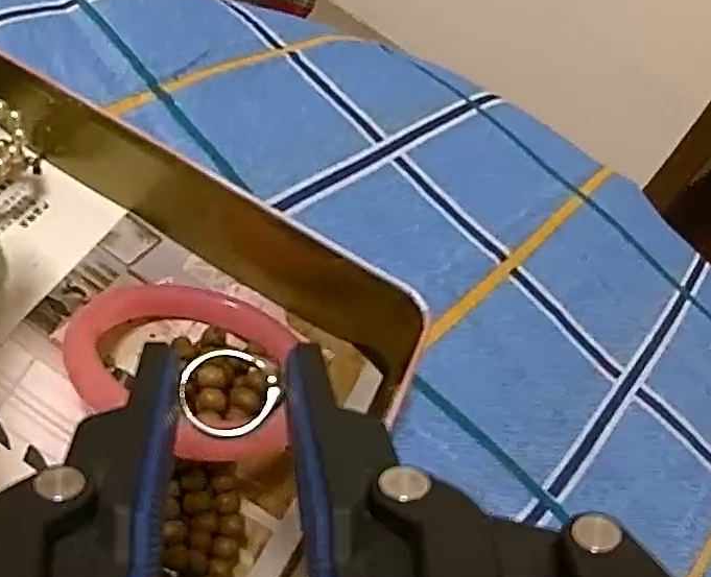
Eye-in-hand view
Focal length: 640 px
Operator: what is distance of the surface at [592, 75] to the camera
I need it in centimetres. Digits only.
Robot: 118.2
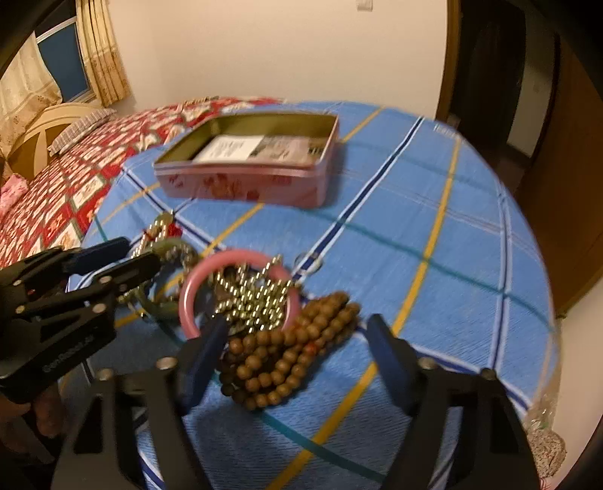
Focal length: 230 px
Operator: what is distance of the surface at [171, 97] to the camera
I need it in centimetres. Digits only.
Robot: 167.9
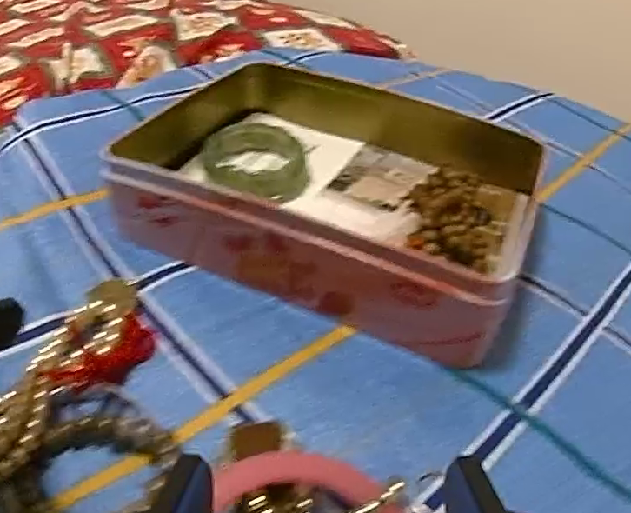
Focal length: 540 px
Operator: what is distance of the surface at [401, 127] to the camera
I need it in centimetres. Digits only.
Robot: 32.8
